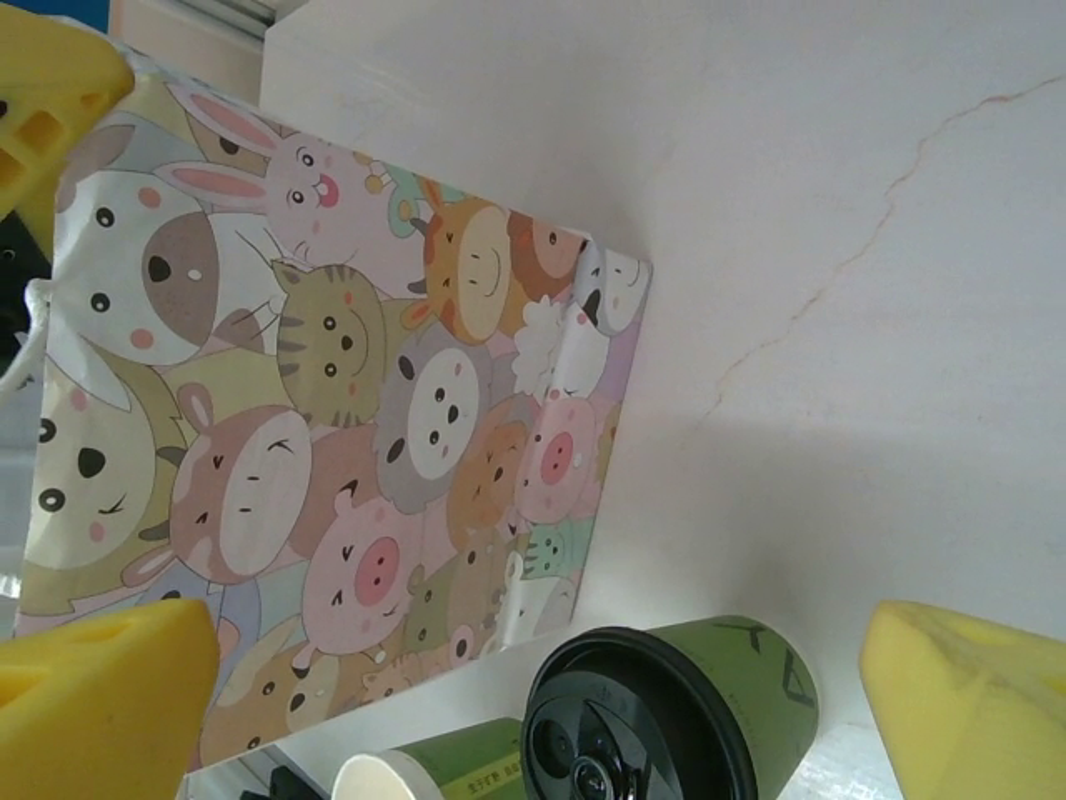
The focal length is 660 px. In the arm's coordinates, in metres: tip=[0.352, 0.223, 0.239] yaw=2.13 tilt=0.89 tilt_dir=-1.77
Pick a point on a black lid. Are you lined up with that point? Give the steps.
Black lid: pixel (627, 724)
Where the gripper would land if lowered straight down: (912, 525)
Gap right in the image ≈ -0.058 m
Gap up in the image ≈ -0.058 m
Image right, in the arm's axes = (cos(yaw), sin(yaw)) = (cos(2.13), sin(2.13)) = (-0.531, 0.848)
Image up, in the arm's axes = (-sin(yaw), cos(yaw)) = (-0.848, -0.531)
Move = gap right × image right + gap up × image up = -0.058 × (-0.531, 0.848) + (-0.058) × (-0.848, -0.531) = (0.080, -0.018) m
Target = tip + move = (0.352, 0.223) + (0.080, -0.018) = (0.432, 0.205) m
Distance to move = √(0.080² + (-0.018)²) = 0.082 m
Lined up (within 0.02 m)? 0.082 ≥ 0.02, so no
